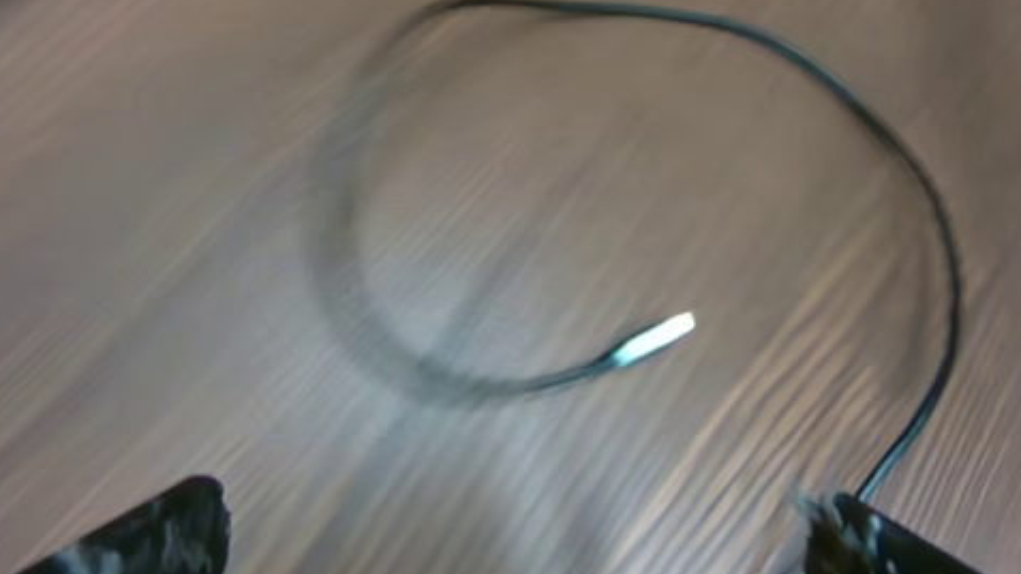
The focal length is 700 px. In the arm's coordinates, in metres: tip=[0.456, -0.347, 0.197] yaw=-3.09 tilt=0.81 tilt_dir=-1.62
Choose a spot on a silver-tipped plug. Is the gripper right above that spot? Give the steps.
Silver-tipped plug: at (660, 335)
Spot straight below the gripper: (470, 521)
Gap right in the picture: about 0.083 m
Gap up in the picture: about 0.080 m
Picture right, in the arm's axes = (cos(yaw), sin(yaw)) = (cos(-3.09), sin(-3.09)) = (-0.999, -0.052)
Picture up, in the arm's axes = (-sin(yaw), cos(yaw)) = (0.052, -0.999)
Move = gap right * picture right + gap up * picture up = 0.083 * (-0.999, -0.052) + 0.080 * (0.052, -0.999) = (-0.079, -0.084) m
New position = tip + move = (0.456, -0.347) + (-0.079, -0.084) = (0.377, -0.431) m
Length of the move = sqrt((-0.079)^2 + (-0.084)^2) = 0.115 m
Lined up (within 0.02 m)? 0.115 >= 0.02, so no
